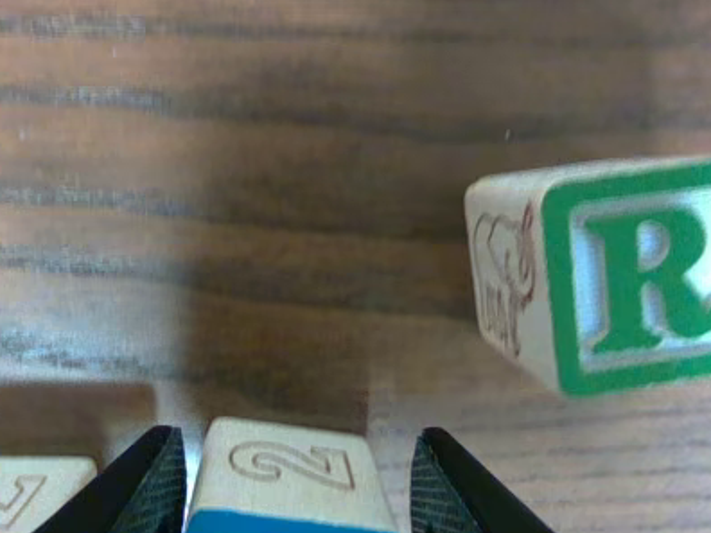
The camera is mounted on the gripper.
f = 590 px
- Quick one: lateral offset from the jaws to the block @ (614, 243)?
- Right: 0.043 m.
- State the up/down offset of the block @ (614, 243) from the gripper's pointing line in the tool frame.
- Up: 0.040 m.
